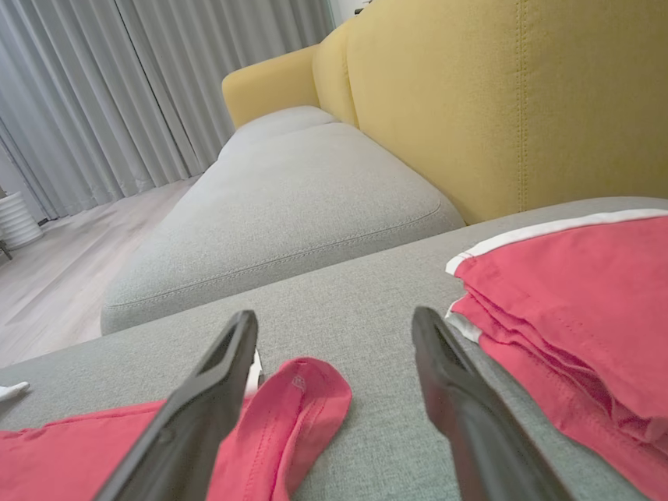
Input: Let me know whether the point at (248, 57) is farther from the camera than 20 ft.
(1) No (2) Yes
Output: (1)
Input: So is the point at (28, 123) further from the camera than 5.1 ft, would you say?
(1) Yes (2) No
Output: (1)
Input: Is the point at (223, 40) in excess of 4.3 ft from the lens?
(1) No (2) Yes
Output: (2)
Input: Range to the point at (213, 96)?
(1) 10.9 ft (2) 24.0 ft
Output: (1)
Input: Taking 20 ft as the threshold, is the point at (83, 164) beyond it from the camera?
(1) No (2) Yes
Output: (1)
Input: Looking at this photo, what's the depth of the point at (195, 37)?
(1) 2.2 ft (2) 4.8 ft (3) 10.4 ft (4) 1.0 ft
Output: (3)
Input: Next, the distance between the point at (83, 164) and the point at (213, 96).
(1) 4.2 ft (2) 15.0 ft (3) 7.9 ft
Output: (1)
